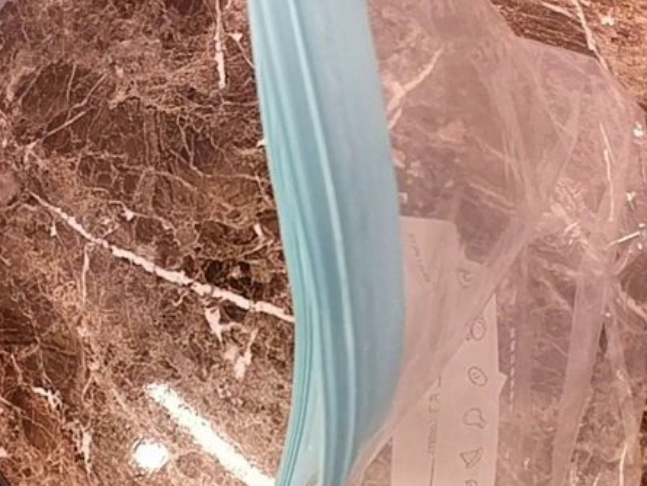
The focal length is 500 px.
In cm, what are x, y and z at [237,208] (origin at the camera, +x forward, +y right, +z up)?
(28.1, -4.9, 2.0)

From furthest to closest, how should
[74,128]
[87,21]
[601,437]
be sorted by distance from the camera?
[87,21], [74,128], [601,437]

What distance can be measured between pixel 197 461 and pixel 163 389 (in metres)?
0.046

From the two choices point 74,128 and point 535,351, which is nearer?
point 535,351

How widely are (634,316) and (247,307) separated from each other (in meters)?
0.199

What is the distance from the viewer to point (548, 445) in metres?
0.204

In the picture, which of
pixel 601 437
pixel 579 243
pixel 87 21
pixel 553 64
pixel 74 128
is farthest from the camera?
pixel 87 21

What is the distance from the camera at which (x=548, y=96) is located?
24.4 cm

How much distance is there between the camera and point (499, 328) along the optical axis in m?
0.223

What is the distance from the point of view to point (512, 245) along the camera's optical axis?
232 millimetres

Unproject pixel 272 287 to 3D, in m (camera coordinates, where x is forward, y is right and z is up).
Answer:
(0.262, -0.027, -0.023)

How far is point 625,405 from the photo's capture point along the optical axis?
0.198 metres

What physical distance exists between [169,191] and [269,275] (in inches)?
3.53

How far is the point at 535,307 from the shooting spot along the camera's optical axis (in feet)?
0.727

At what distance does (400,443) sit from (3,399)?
0.927 feet

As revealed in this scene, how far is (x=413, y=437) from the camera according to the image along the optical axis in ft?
0.722

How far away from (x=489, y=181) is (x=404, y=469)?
148 millimetres

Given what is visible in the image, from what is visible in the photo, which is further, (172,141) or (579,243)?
(172,141)

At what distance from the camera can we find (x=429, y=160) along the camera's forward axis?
258 mm

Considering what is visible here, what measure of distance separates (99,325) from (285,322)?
0.414ft

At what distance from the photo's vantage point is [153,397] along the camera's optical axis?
0.266 meters

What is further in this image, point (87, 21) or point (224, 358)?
point (87, 21)

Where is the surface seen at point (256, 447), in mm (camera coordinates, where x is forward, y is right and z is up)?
(243, -34, -106)
